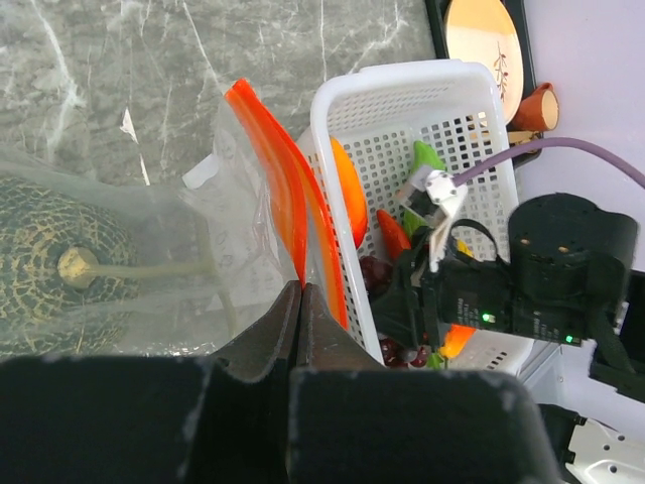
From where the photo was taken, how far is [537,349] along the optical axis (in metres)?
0.72

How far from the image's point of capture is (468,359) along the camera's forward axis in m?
0.46

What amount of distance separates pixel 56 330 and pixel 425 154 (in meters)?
0.40

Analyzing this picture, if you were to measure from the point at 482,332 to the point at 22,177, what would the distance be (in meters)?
0.49

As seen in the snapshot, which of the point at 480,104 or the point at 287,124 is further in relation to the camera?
the point at 480,104

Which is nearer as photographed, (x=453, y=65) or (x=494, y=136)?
(x=453, y=65)

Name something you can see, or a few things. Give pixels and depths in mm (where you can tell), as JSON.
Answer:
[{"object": "dark green round fruit", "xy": [50, 264], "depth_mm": 278}, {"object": "orange-red zipper", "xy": [277, 162]}]

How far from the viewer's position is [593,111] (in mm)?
613

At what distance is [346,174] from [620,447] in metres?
0.43

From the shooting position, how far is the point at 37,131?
27.1 centimetres

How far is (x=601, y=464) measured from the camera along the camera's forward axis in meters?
0.44

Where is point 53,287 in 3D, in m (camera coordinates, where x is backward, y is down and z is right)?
(-0.279, 0.031, -0.191)

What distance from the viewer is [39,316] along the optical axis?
275 millimetres

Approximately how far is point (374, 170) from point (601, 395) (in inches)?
26.34

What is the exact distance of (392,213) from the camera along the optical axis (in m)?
0.47

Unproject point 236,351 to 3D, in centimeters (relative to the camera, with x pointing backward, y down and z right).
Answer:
(-8.3, 2.2, -1.8)

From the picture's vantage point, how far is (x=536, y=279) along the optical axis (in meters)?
0.26

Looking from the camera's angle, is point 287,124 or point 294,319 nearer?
point 294,319
